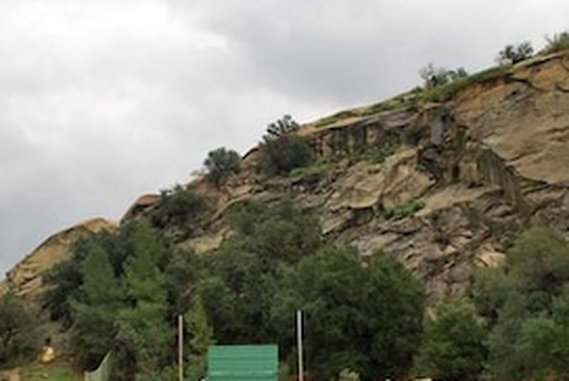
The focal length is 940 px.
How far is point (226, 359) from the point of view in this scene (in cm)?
5058

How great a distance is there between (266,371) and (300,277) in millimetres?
24194

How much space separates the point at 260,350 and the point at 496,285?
24.2 meters

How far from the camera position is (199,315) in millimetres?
79319

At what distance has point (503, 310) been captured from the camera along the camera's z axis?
61.1m

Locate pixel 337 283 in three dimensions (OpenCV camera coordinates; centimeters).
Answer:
(395, 690, 6950)

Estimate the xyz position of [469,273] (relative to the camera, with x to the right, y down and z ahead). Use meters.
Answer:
(15.68, 7.02, 79.48)

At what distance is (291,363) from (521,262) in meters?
19.1

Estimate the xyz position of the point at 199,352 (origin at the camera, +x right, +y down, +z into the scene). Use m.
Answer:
(-6.99, 13.44, 77.94)

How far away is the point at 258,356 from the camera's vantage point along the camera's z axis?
50.4 meters

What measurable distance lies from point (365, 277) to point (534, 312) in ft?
44.0

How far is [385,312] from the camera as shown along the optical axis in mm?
68523

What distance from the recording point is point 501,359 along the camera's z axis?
55090 mm

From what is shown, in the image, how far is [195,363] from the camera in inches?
2791

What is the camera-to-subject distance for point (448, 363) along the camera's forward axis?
6116cm

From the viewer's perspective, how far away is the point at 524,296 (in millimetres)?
63058
